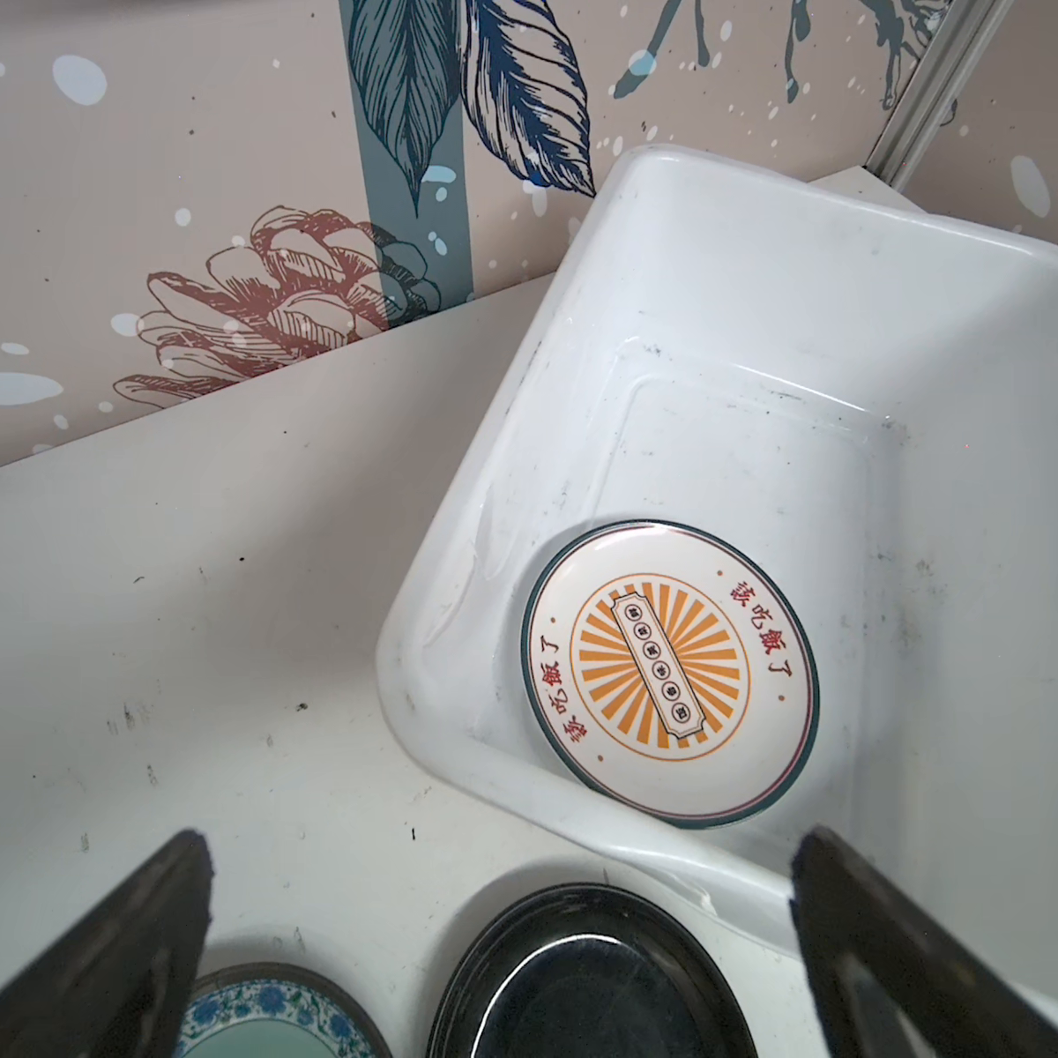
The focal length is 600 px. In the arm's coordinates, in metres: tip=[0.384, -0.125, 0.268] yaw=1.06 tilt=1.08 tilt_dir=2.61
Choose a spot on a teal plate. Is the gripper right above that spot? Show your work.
Teal plate: at (265, 1008)
Spot straight below the gripper: (475, 933)
Gap right in the image: about -0.097 m
Gap up in the image: about -0.027 m
Image right, in the arm's axes = (cos(yaw), sin(yaw)) = (cos(1.06), sin(1.06)) = (0.489, 0.872)
Image up, in the arm's axes = (-sin(yaw), cos(yaw)) = (-0.872, 0.489)
Move = gap right * image right + gap up * image up = -0.097 * (0.489, 0.872) + (-0.027) * (-0.872, 0.489) = (-0.024, -0.098) m
Target = tip + move = (0.384, -0.125) + (-0.024, -0.098) = (0.360, -0.223) m
Length of the move = sqrt((-0.024)^2 + (-0.098)^2) = 0.101 m
Lined up (within 0.02 m)? 0.101 >= 0.02, so no
